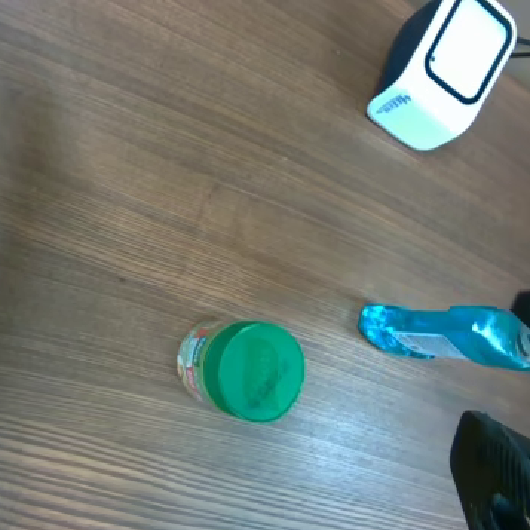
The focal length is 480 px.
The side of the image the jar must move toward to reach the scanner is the right.
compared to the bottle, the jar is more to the left in this shot.
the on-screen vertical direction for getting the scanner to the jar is down
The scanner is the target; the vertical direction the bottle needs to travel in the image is up.
